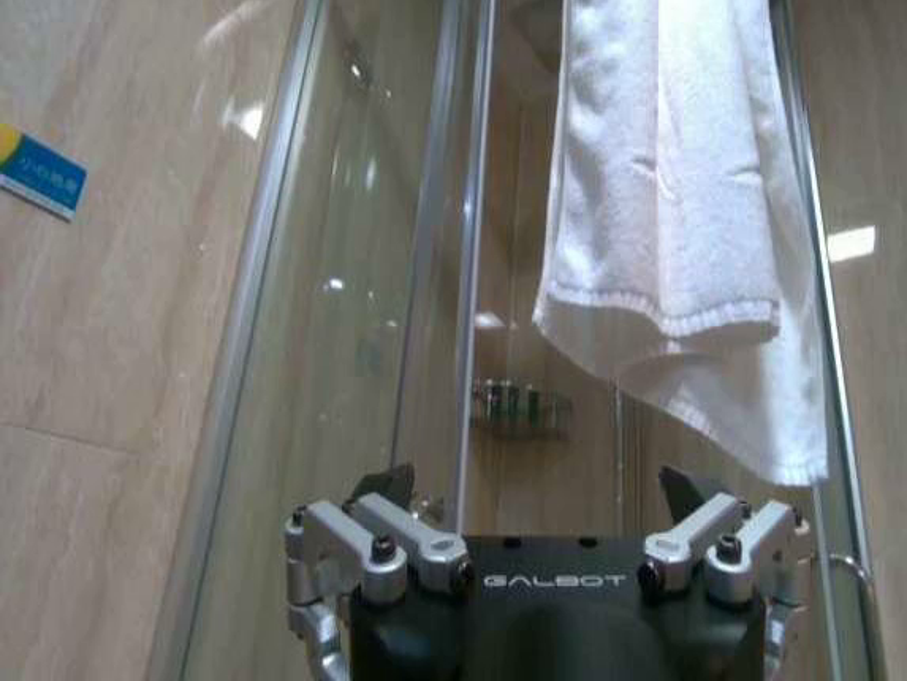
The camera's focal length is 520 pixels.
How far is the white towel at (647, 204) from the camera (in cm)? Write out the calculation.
Actual span: about 28.2 cm
Endpoints: (548, 208), (801, 198)
Span in the image = sqrt((801 - 548)^2 + (208 - 198)^2) = 253 px
Distance = focal length * actual span / span in the image = 520 * 28.2 / 253 = 58.0 cm
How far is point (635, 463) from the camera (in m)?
1.275
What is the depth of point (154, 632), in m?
0.691
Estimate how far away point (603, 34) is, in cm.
60.0
